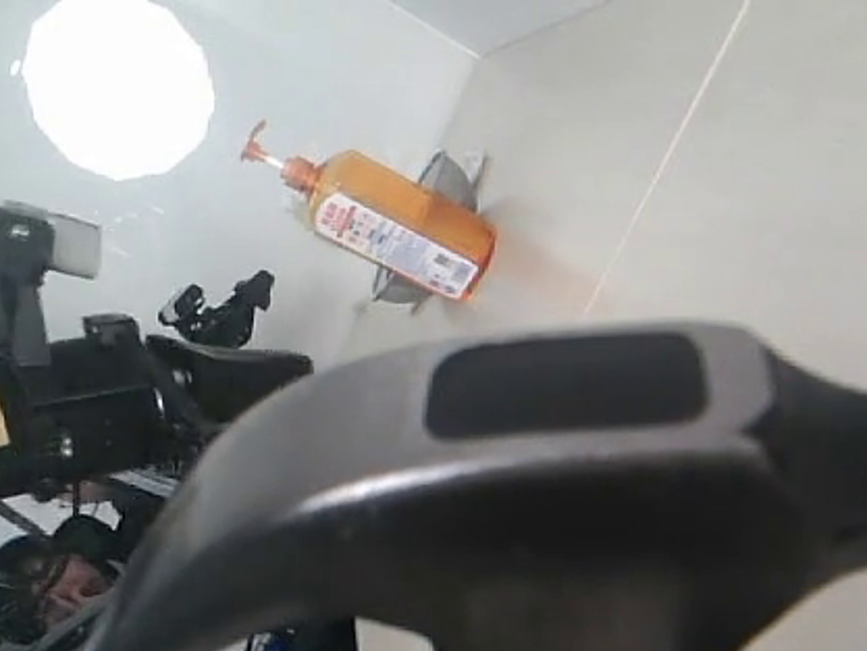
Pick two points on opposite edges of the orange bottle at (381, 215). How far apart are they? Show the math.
Actual size ≈ 28.4 cm
Opposite edges: (245, 147), (485, 267)
Size in pixels = sqrt((485 - 245)^2 + (267 - 147)^2) = 268 px
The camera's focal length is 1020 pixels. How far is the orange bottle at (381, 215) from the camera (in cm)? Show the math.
Distance = focal length * actual size / size in pixels = 1020 * 28.4 / 268 = 108.1 cm
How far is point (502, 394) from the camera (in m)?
0.075
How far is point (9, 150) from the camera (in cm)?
167.5
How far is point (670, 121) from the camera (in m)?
0.780
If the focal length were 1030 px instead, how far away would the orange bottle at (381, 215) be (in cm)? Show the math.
Distance = focal length * actual size / size in pixels = 1030 * 28.4 / 268 = 109.1 cm
